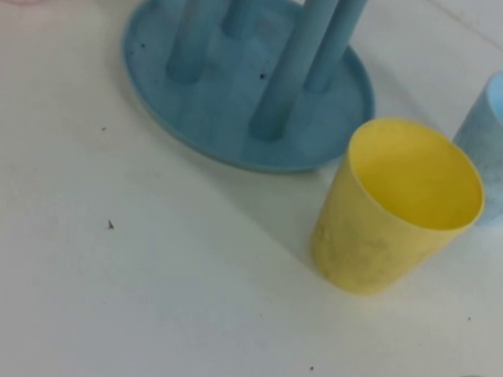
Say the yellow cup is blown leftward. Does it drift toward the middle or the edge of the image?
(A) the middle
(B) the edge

(A)

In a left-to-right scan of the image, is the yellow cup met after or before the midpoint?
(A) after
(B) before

(A)

